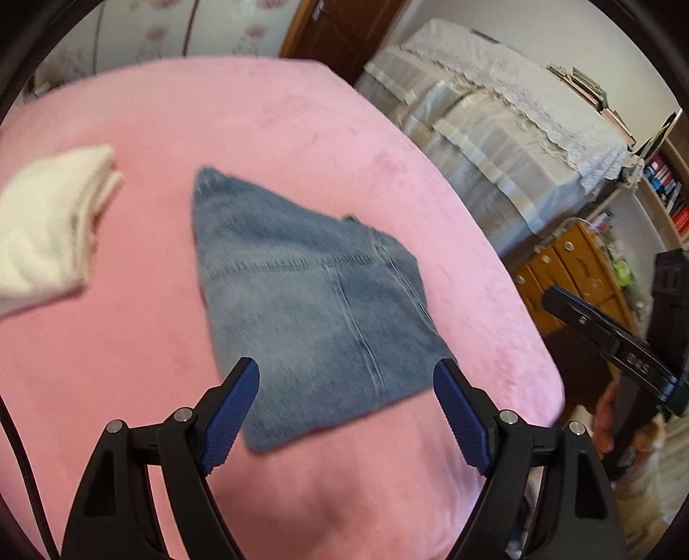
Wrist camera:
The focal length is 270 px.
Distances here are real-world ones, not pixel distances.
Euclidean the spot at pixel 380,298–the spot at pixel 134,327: 32.1 centimeters
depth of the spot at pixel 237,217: 31.1 centimeters
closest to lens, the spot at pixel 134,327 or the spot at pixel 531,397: The spot at pixel 134,327
